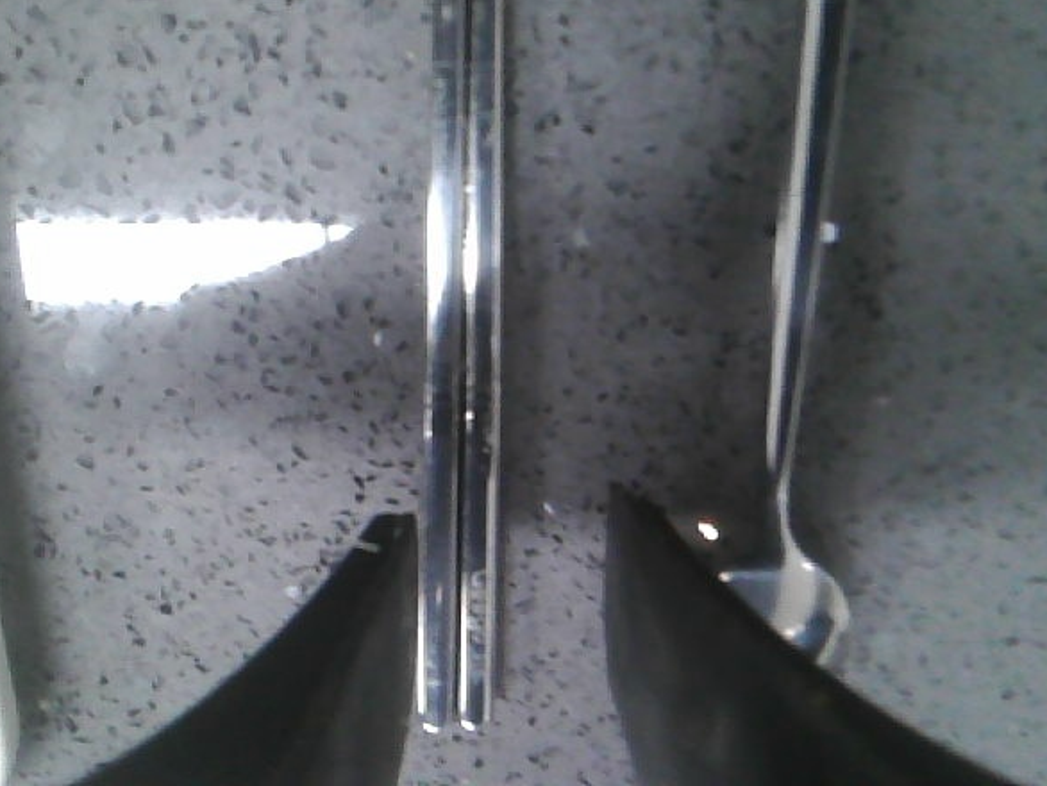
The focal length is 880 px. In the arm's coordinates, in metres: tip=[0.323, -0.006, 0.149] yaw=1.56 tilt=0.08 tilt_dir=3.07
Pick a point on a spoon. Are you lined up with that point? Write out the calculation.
Spoon: at (785, 585)
Spot straight below the gripper: (518, 468)
Gap right in the picture ≈ 0.047 m
Gap up in the picture ≈ -0.024 m
Picture right, in the arm's axes = (cos(yaw), sin(yaw)) = (cos(1.56), sin(1.56)) = (0.011, 1.000)
Picture up, in the arm's axes = (-sin(yaw), cos(yaw)) = (-1.000, 0.011)
Move = gap right × picture right + gap up × picture up = 0.047 × (0.011, 1.000) + (-0.024) × (-1.000, 0.011) = (0.025, 0.047) m
Goal = tip + move = (0.323, -0.006) + (0.025, 0.047) = (0.348, 0.041) m
Length of the move = √(0.025² + 0.047²) = 0.053 m
Lined up (within 0.02 m)? 0.053 ≥ 0.02, so no
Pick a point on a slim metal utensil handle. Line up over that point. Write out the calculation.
Slim metal utensil handle: at (810, 152)
Spot straight below the gripper: (518, 468)
Gap right in the picture ≈ 0.045 m
Gap up in the picture ≈ 0.051 m
Picture right, in the arm's axes = (cos(yaw), sin(yaw)) = (cos(1.56), sin(1.56)) = (0.011, 1.000)
Picture up, in the arm's axes = (-sin(yaw), cos(yaw)) = (-1.000, 0.011)
Move = gap right × picture right + gap up × picture up = 0.045 × (0.011, 1.000) + 0.051 × (-1.000, 0.011) = (-0.051, 0.046) m
Goal = tip + move = (0.323, -0.006) + (-0.051, 0.046) = (0.272, 0.040) m
Length of the move = √((-0.051)² + 0.046²) = 0.069 m
Lined up before moving (within 0.02 m)? 0.069 ≥ 0.02, so no
